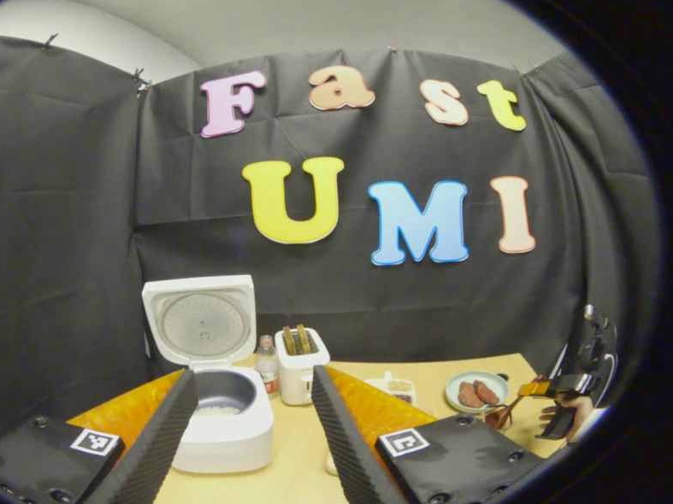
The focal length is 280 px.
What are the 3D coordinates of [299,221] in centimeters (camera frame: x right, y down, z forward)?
(-12.9, -12.4, 96.8)

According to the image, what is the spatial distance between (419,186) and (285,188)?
0.49 metres

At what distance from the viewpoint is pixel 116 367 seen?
2.405 feet

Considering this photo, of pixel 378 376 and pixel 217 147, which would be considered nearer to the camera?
pixel 378 376

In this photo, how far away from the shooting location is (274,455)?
1.466 ft

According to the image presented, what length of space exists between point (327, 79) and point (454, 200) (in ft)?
2.34

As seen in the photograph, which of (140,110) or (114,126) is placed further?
(140,110)

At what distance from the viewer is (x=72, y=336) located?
1.825ft

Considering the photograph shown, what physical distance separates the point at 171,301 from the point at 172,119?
3.333 ft

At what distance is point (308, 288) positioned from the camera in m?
0.98

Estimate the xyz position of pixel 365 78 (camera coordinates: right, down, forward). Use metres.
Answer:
(0.179, -0.772, 0.885)

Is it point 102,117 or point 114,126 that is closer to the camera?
point 102,117

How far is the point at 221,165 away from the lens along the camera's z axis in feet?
3.14

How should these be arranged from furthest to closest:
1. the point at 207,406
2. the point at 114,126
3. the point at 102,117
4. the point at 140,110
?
the point at 140,110 > the point at 114,126 > the point at 102,117 > the point at 207,406

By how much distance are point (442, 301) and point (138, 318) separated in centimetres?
125.4

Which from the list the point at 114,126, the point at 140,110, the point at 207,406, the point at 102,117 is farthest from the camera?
the point at 140,110

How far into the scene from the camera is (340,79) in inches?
35.54

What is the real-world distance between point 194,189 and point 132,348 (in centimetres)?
83.0

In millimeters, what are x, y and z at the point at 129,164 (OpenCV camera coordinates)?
(-906, -479, 920)

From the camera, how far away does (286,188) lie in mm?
958

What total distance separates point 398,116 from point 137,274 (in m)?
1.31

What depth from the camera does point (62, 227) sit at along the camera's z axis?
22.50 inches

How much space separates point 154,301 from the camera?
1.620ft
